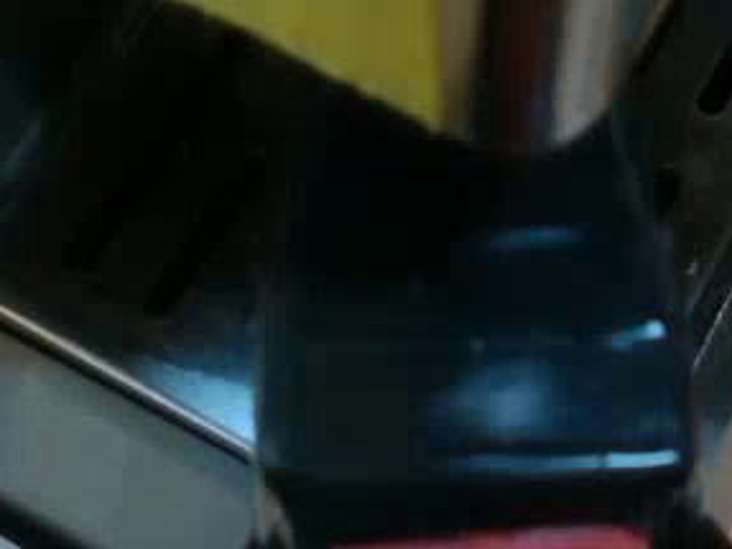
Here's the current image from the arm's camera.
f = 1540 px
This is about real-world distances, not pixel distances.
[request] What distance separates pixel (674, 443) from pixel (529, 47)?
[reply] 3.1 cm
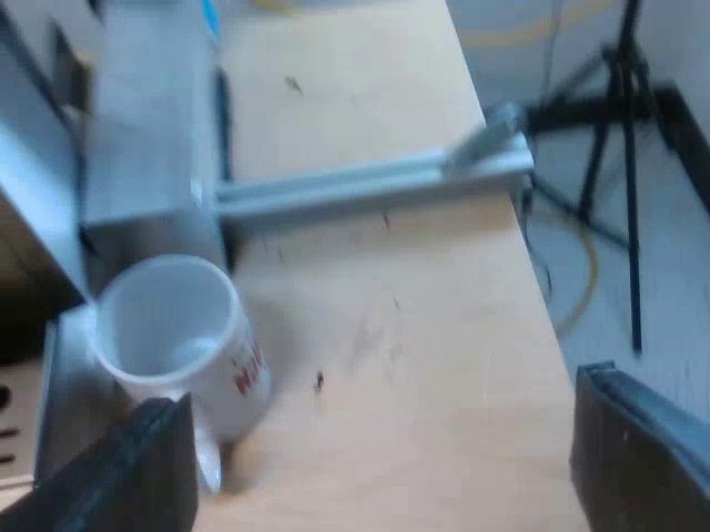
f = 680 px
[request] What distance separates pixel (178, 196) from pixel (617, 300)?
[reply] 101.8 cm
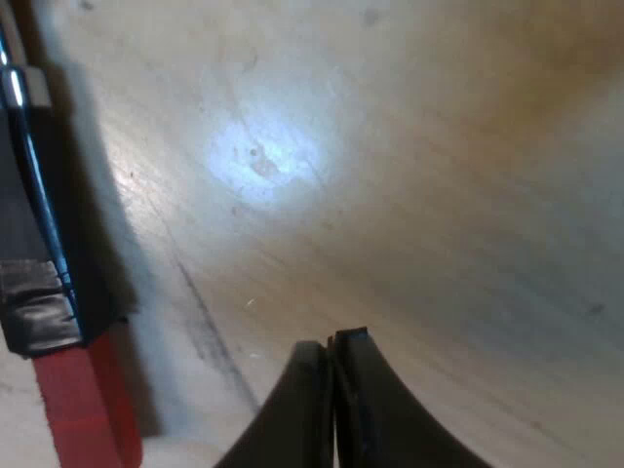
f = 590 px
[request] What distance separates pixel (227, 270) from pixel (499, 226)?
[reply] 8.8 cm
